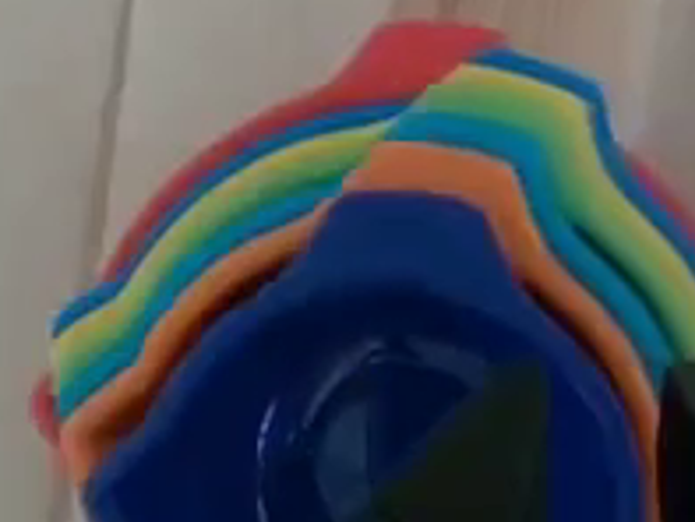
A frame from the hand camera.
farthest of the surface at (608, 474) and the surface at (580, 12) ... surface at (580, 12)
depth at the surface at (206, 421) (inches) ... 5
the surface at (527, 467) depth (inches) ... 3
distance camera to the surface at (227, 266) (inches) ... 5
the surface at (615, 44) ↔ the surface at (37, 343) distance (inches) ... 4
